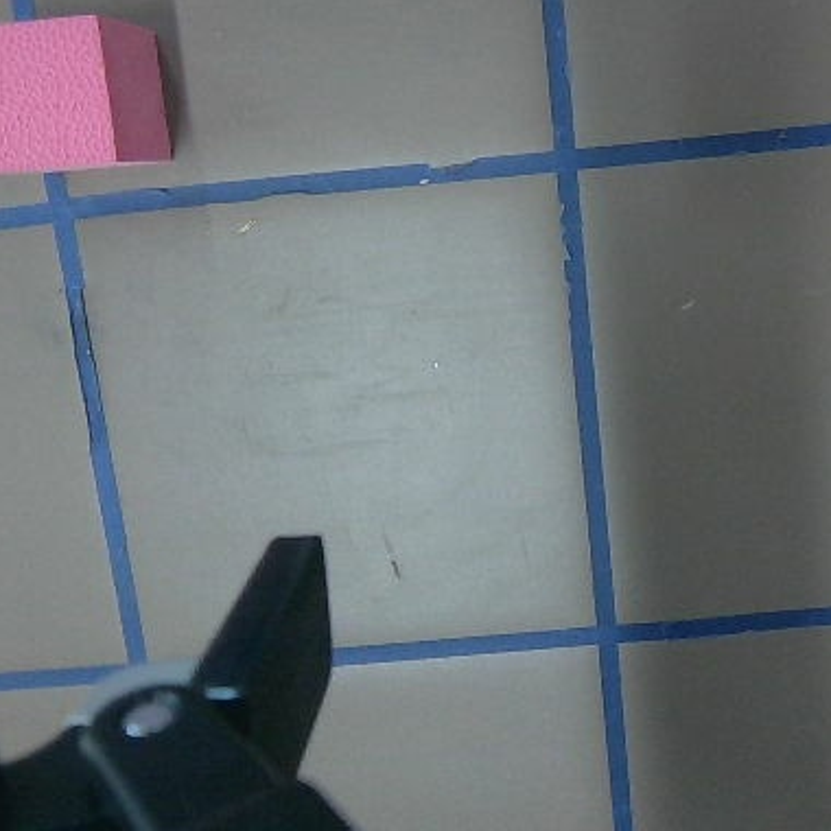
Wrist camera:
Horizontally, the pinkish-red block is offset from the gripper to the left.
Relative to the camera, the pinkish-red block sits at a depth of 41.2 centimeters.
In the end effector's frame, the pinkish-red block's up/down displacement from the approach line is 6.9 centimeters up.
